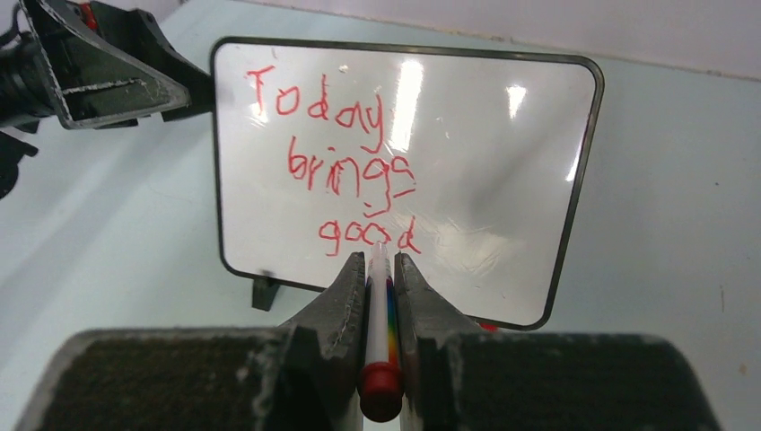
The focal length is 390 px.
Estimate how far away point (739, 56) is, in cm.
46.4
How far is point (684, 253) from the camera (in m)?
0.356
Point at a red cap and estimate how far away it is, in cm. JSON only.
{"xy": [381, 391], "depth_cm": 7.4}
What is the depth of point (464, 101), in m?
0.275
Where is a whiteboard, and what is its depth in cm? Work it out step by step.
Pixel: (410, 147)
Edge pixels: (216, 171), (578, 194)
Span in pixels = √((578 - 216)² + (194 - 171)²) = 363 px
Actual span ≈ 29.5 cm
Depth = focal length × actual span / span in pixels = 390 × 29.5 / 363 = 31.7 cm
